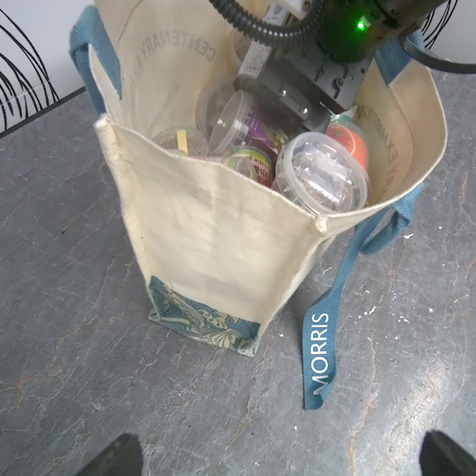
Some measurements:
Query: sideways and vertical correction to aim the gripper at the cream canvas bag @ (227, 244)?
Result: Shift it 34 mm to the left and 16 mm up.
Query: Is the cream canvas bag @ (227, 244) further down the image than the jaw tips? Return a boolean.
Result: False.
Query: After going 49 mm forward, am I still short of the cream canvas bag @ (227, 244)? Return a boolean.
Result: True
